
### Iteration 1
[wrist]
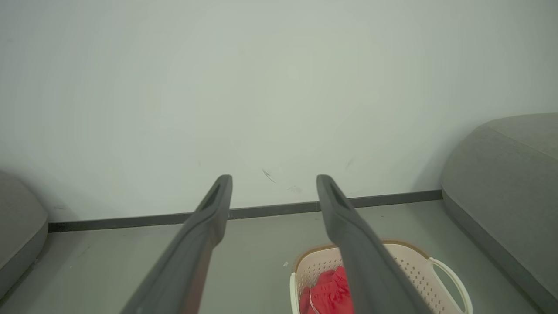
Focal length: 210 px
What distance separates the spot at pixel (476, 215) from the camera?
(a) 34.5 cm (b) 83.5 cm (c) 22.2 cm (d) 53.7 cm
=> d
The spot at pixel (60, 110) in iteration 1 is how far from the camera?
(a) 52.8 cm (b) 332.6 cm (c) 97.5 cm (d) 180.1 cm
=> a
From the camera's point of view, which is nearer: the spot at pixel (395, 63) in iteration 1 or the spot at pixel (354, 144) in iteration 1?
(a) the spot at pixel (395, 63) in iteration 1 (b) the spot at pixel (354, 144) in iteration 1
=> a

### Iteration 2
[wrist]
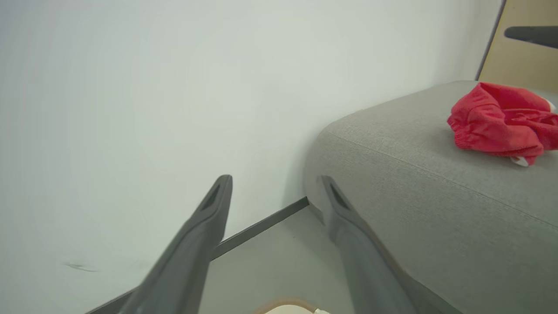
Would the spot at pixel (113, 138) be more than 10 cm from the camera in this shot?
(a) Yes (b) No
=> a
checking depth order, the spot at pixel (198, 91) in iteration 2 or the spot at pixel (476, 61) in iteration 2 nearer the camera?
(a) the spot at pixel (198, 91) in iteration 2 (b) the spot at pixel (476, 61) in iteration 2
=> a
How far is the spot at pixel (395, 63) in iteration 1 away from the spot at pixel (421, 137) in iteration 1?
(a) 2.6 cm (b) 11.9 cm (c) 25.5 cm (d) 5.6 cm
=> c
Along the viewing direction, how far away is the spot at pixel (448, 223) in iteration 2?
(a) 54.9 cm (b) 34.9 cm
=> b
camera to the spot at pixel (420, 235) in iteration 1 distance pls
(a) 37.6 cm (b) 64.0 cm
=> b
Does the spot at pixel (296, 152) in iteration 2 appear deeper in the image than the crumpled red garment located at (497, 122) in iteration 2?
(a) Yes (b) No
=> a
